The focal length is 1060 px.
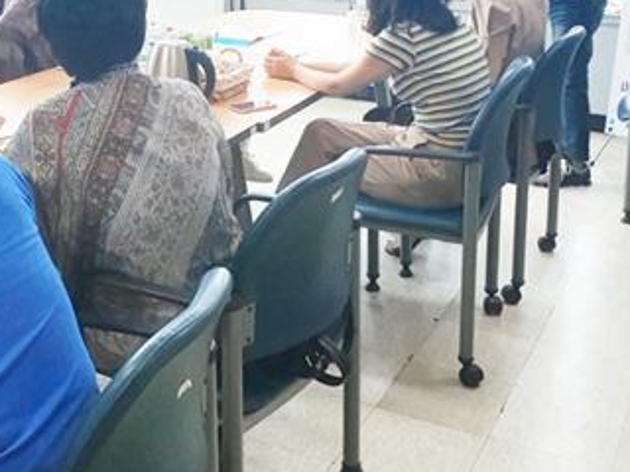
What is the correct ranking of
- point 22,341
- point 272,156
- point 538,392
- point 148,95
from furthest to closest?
point 272,156, point 538,392, point 148,95, point 22,341

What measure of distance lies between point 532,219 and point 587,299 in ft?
2.25

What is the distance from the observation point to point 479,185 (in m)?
2.70

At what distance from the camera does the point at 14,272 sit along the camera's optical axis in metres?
1.34

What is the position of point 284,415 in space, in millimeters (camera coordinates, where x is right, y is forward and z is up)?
(-78, 2667, -448)

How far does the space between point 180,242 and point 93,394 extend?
1.58 ft

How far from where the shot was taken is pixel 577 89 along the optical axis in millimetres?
4428

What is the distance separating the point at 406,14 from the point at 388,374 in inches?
37.8

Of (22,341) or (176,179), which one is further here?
(176,179)

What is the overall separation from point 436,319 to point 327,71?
2.65 feet

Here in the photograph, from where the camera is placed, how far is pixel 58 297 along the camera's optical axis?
1.40 meters

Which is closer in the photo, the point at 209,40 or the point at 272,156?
the point at 209,40

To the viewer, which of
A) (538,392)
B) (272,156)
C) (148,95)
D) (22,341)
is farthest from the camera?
(272,156)

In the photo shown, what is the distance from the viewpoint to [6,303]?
1318 mm

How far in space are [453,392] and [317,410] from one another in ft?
1.22

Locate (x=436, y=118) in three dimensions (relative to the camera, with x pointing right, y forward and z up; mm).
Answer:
(327, 2884, 319)

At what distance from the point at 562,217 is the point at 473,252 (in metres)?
1.44

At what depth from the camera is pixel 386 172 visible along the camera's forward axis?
2.83 metres

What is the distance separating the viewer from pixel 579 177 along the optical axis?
442cm

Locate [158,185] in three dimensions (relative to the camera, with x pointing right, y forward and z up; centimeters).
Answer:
(-27, 181, 9)

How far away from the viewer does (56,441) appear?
1.39 metres

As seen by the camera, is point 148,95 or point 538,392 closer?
point 148,95

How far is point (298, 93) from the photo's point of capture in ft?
9.57
